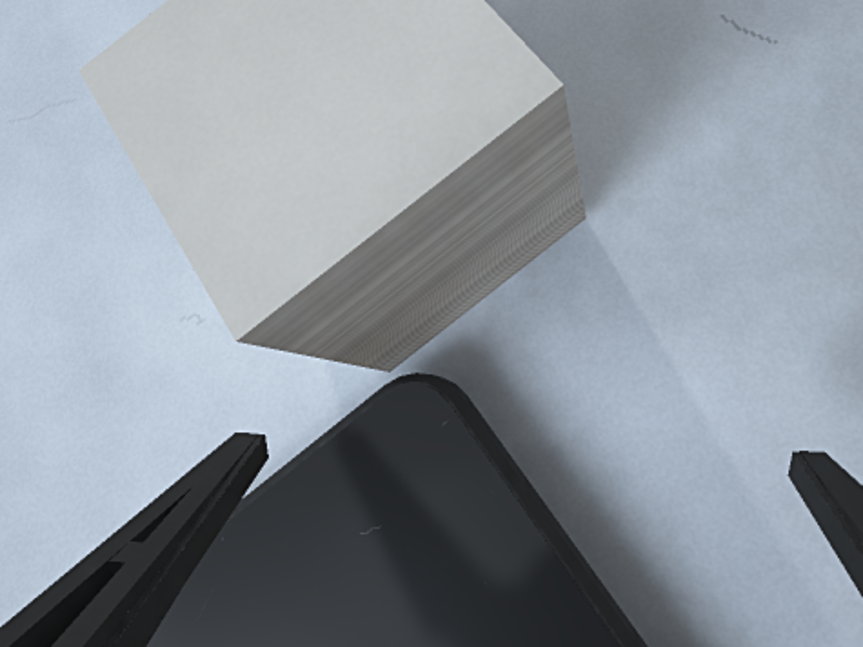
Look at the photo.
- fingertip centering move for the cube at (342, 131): left: 0.8 inches; up: 1.7 inches
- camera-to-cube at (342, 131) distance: 2.7 inches
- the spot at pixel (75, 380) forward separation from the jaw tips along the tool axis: 1.3 inches
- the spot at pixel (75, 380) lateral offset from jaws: left: 3.6 inches
